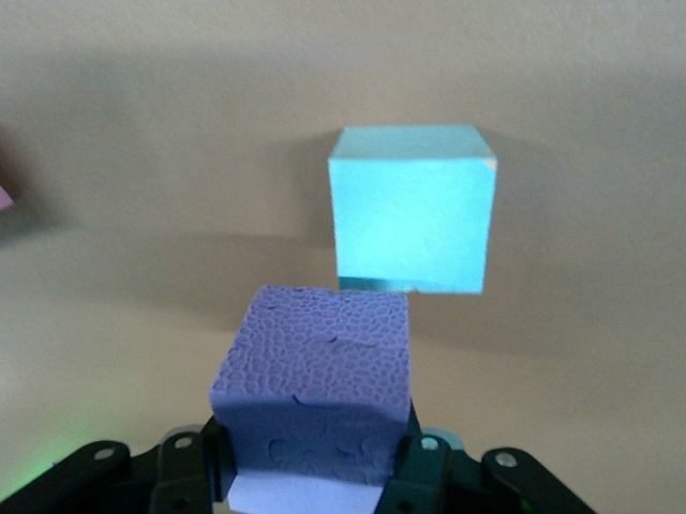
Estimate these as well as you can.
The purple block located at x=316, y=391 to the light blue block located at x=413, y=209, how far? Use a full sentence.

From the purple block located at x=316, y=391 to the light blue block located at x=413, y=209 it is 0.078 meters.

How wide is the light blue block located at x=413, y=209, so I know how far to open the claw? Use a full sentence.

The true width of the light blue block located at x=413, y=209 is 0.060 meters.

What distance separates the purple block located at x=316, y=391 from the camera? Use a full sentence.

The picture puts the purple block located at x=316, y=391 at a depth of 0.116 meters.

